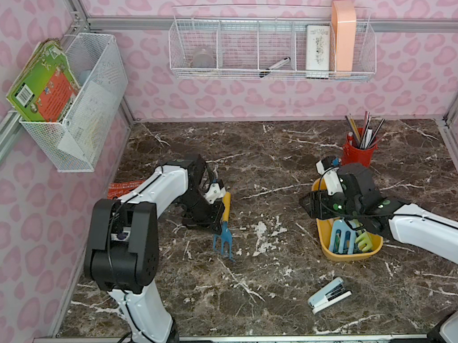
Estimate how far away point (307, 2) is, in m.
0.95
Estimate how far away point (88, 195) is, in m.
1.02
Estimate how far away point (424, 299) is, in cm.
83.3
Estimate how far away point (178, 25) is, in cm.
95.3
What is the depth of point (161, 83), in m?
1.15
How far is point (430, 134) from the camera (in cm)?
119.1
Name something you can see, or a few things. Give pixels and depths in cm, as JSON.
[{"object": "white blue stapler", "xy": [330, 295], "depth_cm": 81.9}, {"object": "pink box on shelf", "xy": [344, 13], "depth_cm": 83.1}, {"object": "white mesh side basket", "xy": [81, 142], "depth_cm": 72.8}, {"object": "grey round object on shelf", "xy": [202, 60], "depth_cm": 98.1}, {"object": "white patterned card box", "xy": [317, 37], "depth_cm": 93.2}, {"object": "red pencil cup", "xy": [366, 155], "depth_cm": 105.0}]
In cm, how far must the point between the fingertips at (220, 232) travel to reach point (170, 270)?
16.2
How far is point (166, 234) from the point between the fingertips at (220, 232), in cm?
16.7
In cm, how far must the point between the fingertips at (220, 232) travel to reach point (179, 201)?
18.8
